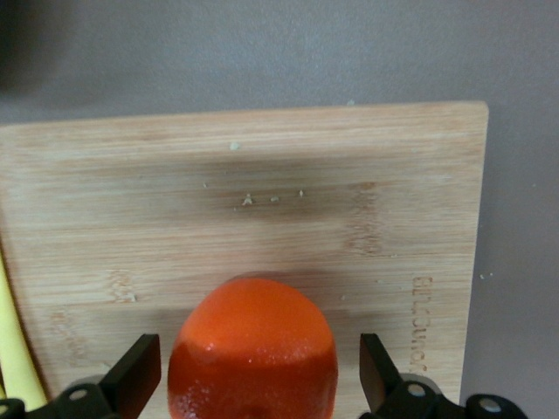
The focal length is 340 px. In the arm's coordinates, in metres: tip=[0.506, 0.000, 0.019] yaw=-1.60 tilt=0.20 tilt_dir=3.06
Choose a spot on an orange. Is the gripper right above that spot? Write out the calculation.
Orange: pixel (253, 349)
Spot straight below the gripper: (262, 326)
Gap right in the image ≈ 0.001 m
Gap up in the image ≈ 0.024 m, ignoring height (the point only appears below the landing spot because of the viewpoint)
Image right, in the arm's axes = (cos(yaw), sin(yaw)) = (cos(-1.60), sin(-1.60)) = (-0.029, -1.000)
Image up, in the arm's axes = (-sin(yaw), cos(yaw)) = (1.000, -0.029)
Move = gap right × image right + gap up × image up = 0.001 × (-0.029, -1.000) + 0.024 × (1.000, -0.029) = (0.024, -0.002) m
Goal = tip + move = (0.506, 0.000) + (0.024, -0.002) = (0.530, -0.002) m
Distance to move = √(0.024² + (-0.002)²) = 0.024 m
Lined up (within 0.02 m)? 0.024 ≥ 0.02, so no
